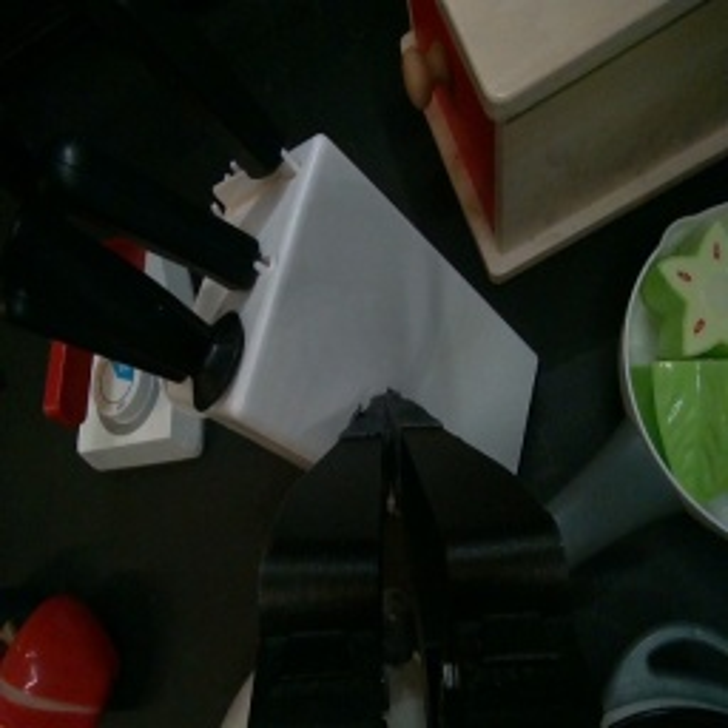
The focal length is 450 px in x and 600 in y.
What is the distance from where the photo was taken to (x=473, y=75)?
16.0cm

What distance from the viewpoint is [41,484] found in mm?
300

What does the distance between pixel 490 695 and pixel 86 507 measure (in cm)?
29.9

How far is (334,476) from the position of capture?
0.09 meters

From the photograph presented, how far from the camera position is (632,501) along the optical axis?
182 mm

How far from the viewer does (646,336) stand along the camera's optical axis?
0.656 feet

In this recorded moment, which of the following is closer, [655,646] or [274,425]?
[274,425]

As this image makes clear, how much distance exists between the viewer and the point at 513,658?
2.67 inches

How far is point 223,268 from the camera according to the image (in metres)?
0.12

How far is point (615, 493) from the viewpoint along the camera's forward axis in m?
0.18

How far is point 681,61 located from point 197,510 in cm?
29.0

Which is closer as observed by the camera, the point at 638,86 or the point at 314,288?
the point at 314,288

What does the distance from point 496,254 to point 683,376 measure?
9.9cm

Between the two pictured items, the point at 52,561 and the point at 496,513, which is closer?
the point at 496,513

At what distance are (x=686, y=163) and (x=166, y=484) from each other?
0.32 meters

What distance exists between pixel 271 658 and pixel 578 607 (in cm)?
17.8

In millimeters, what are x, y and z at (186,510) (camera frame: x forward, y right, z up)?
(266, -108, -67)

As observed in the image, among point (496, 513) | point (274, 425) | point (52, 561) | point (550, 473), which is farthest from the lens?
point (52, 561)

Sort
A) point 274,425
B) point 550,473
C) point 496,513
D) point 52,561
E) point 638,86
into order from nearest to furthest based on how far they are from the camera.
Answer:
1. point 496,513
2. point 274,425
3. point 638,86
4. point 550,473
5. point 52,561

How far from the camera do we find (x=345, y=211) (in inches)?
5.21

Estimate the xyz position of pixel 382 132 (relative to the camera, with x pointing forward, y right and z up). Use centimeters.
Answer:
(30.1, 1.0, 11.6)

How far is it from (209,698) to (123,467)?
0.380 feet

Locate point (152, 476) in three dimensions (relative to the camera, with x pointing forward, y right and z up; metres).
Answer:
(0.279, -0.135, -0.054)
